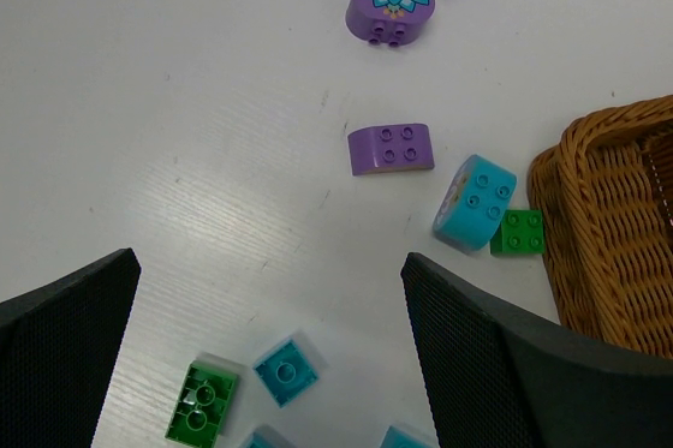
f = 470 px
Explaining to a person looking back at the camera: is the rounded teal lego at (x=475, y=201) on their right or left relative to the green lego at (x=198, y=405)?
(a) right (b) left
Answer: b
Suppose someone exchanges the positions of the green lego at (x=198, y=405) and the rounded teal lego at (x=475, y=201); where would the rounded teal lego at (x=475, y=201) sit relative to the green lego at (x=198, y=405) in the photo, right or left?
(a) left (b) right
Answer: a
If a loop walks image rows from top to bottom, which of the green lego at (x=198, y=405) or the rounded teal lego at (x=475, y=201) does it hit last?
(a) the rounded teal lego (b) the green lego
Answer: b
